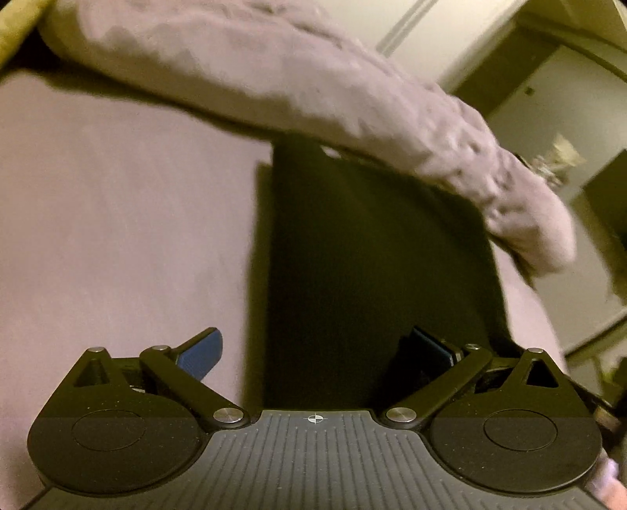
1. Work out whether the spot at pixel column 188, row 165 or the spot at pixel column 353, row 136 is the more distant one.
spot at pixel column 353, row 136
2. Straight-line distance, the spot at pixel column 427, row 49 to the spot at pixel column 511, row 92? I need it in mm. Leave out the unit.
1477
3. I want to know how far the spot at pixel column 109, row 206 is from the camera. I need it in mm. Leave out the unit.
168
